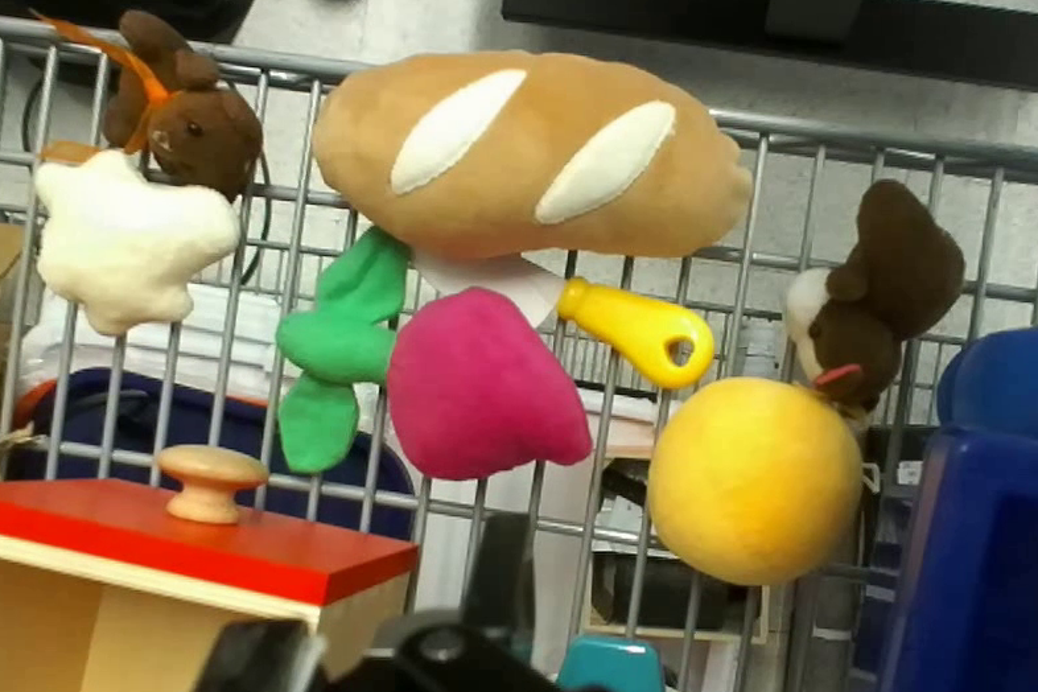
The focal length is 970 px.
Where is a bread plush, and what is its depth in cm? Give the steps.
Location: (501, 152)
Endpoints: (314, 156), (737, 153)
Size in the image = sqrt((737 - 314)^2 + (156 - 153)^2) = 423 px
Actual size ≈ 13.5 cm
Distance from the camera = focal length * actual size / size in the image = 970 * 13.5 / 423 = 31.0 cm
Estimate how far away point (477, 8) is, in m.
1.057
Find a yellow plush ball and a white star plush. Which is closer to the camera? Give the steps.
Yellow plush ball: at (753, 491), depth ≈ 28.4 cm
White star plush: at (136, 231), depth ≈ 32.4 cm
Depths: 28.4 < 32.4
Closer: yellow plush ball
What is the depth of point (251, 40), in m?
1.074
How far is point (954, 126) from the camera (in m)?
1.045
